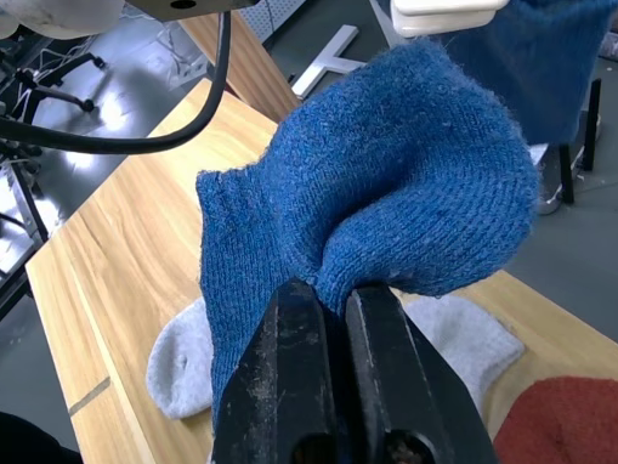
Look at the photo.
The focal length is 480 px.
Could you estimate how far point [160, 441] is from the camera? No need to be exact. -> 31 centimetres
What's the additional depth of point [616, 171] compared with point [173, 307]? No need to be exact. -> 57 centimetres
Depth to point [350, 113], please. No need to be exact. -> 10 centimetres
